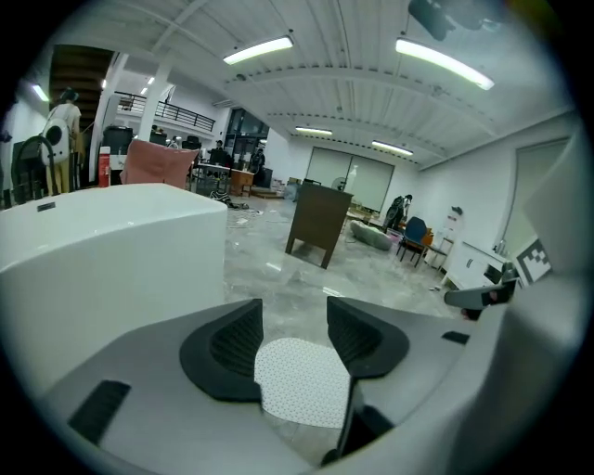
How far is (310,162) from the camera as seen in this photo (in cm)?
501.0

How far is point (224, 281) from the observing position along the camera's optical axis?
2.828 feet

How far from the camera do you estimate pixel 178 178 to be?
99.3cm

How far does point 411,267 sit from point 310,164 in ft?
15.333

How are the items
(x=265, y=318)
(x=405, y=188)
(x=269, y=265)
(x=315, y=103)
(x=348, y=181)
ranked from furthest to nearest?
(x=405, y=188)
(x=315, y=103)
(x=348, y=181)
(x=269, y=265)
(x=265, y=318)

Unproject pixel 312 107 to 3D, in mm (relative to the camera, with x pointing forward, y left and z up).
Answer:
(2902, -461, 3280)

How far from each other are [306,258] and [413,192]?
5201 mm

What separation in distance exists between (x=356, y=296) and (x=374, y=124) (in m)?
4.194

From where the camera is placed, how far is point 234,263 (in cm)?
108.4

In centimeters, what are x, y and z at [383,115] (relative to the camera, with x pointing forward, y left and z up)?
(231.3, -204.1, 269.8)

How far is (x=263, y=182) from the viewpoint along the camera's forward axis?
567.3cm

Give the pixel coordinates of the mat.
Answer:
[303, 381]

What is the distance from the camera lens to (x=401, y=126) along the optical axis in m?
2.429

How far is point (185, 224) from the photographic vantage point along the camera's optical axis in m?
0.333

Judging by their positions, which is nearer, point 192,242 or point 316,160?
point 192,242

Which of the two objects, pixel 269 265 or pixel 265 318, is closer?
pixel 265 318

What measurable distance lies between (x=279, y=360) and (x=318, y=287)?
640mm

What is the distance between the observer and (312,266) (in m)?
1.340
